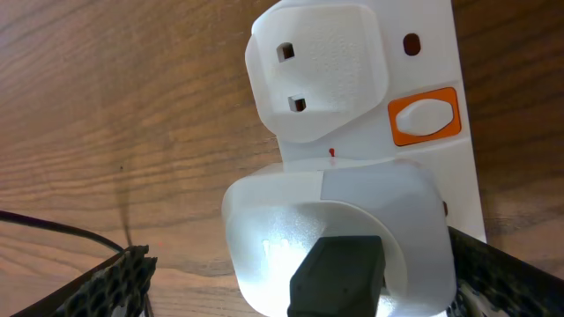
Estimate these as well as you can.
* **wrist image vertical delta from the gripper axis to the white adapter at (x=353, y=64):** 6 cm up
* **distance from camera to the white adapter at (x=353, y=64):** 9 cm
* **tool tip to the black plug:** 4 cm
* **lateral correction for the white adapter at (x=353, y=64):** Right
